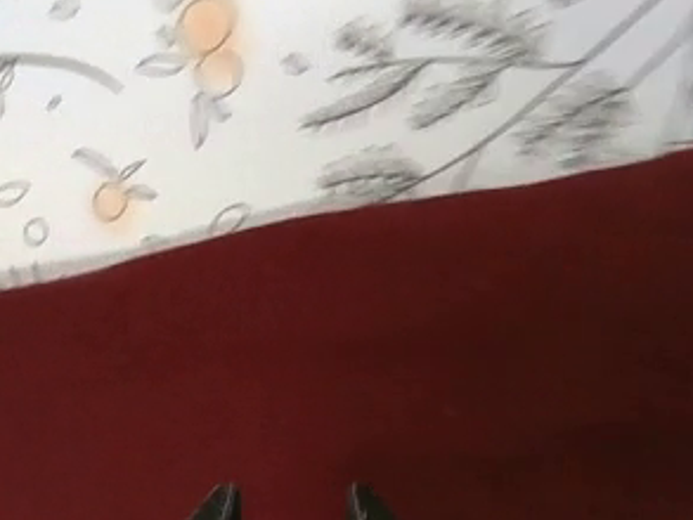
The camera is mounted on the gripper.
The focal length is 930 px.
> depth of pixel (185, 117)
Close to 19.2 cm.
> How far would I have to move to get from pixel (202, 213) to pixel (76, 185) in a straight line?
Around 3.3 cm.
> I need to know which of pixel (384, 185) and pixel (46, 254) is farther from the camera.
I think pixel (46, 254).
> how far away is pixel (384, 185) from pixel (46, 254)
I'd say 8.3 cm.
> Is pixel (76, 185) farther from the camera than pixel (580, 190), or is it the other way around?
pixel (76, 185)
